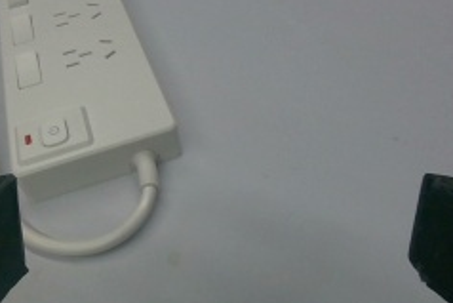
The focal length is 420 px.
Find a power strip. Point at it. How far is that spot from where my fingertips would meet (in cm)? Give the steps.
Where the fingertips would meet: pixel (209, 187), depth ≈ 11.2 cm
Power strip: pixel (80, 69), depth ≈ 24.2 cm
Ahead = object depth - fingertip depth = 24.2 - 11.2 = 13.0 cm
Right of the fingertips ≈ -6.5 cm
Down from the fingertips ≈ -6.1 cm
Distance = sqrt(ahead^2 + right^2 + down^2) = sqrt(13.0^2 + (-6.5)^2 + (-6.1)^2) = 15.8 cm
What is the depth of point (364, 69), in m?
0.252
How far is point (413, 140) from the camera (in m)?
0.219
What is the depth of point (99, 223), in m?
0.207
